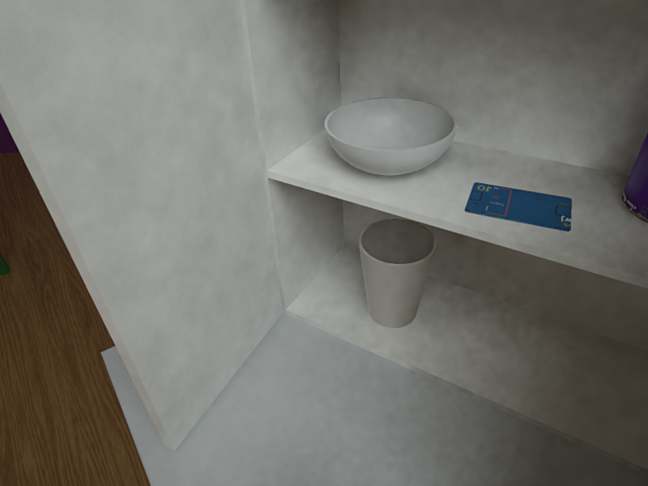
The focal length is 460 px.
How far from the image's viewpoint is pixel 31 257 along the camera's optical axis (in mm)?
2085

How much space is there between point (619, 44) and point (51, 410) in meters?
1.695

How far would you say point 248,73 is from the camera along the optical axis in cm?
41.9

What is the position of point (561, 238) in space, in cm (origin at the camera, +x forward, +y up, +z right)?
(37.0, 0.4, 19.2)

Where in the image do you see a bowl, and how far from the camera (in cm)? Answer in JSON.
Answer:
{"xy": [390, 133], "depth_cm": 51.4}

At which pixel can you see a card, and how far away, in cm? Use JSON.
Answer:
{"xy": [520, 206], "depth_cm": 40.8}

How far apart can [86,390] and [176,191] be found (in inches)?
55.70

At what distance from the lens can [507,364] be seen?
20.71 inches

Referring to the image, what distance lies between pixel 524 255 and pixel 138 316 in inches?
17.02

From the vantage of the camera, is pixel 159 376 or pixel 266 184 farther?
pixel 266 184

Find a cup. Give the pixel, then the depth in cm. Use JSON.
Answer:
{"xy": [395, 281], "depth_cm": 51.4}

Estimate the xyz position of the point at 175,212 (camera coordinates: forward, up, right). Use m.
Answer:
(0.380, 0.025, -0.123)

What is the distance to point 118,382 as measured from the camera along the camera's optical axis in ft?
1.768

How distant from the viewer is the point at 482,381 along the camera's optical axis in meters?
0.510

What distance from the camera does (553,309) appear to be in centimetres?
56.9

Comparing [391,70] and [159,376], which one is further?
[391,70]

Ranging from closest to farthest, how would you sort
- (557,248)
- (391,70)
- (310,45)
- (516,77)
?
(557,248) < (516,77) < (310,45) < (391,70)

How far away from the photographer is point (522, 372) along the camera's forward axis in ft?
1.695

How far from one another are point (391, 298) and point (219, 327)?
19.8 cm

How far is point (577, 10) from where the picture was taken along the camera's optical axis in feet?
1.288
